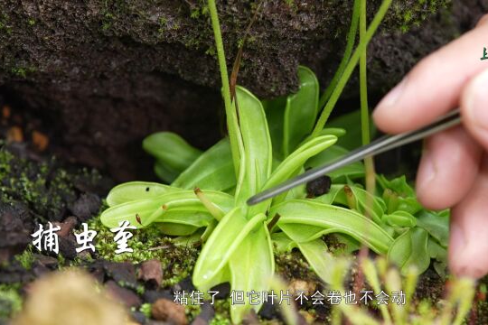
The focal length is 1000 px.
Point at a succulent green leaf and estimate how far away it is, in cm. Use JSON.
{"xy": [162, 207], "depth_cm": 30.1}
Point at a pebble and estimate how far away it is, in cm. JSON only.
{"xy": [121, 273], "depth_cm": 29.4}
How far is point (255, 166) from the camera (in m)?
0.320
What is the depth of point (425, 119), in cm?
27.7
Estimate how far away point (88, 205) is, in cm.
33.1
